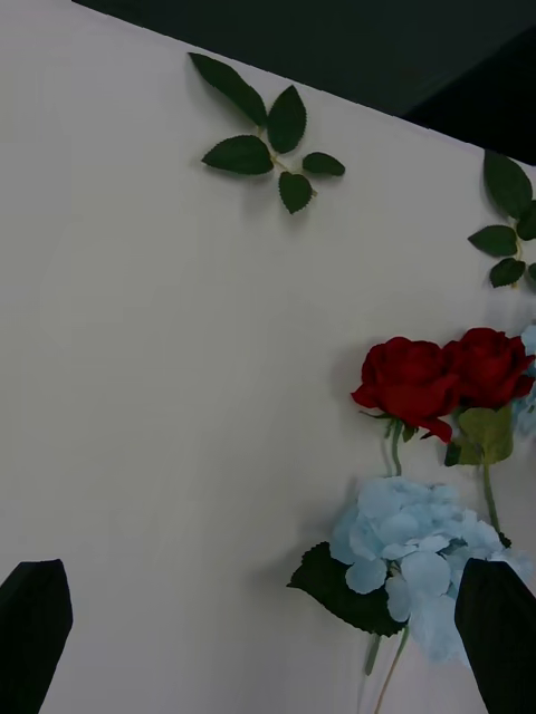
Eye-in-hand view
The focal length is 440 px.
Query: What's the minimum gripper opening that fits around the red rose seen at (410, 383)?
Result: It measures about 8.6 centimeters.
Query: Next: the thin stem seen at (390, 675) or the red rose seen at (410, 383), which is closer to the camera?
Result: The red rose is nearer the lens.
